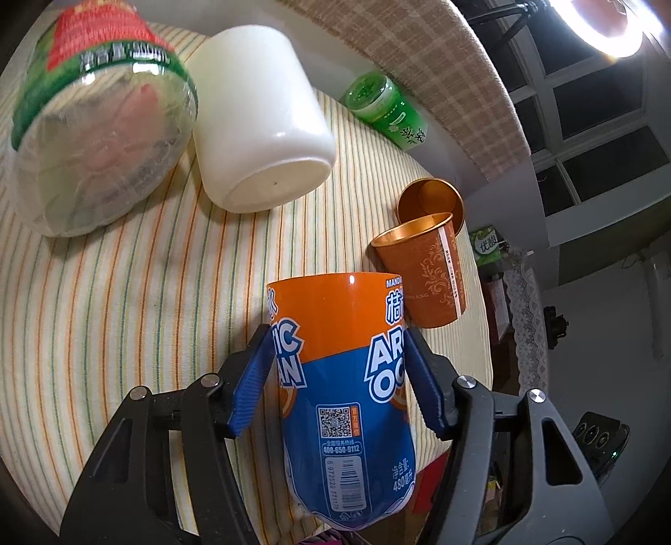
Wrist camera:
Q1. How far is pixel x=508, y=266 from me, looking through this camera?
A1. It's roughly 90.2 cm from the lens.

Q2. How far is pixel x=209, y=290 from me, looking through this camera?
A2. It's roughly 11.7 cm from the lens.

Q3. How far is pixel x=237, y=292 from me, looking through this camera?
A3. It's roughly 12.7 cm from the lens.

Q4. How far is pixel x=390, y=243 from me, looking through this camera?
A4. It's roughly 18.8 cm from the lens.

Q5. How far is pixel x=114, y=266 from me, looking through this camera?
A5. It's roughly 8.5 cm from the lens.

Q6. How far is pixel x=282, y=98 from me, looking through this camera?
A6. It's roughly 9.2 cm from the lens.

